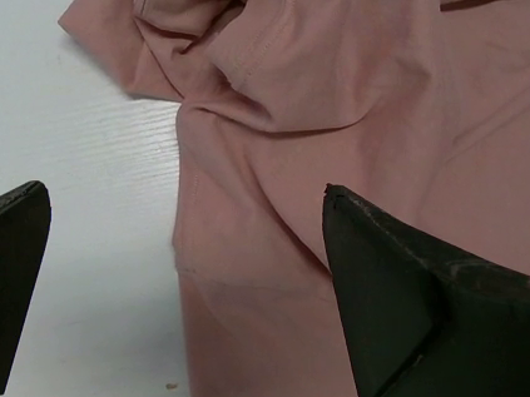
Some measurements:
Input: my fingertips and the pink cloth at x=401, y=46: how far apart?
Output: 173 mm.
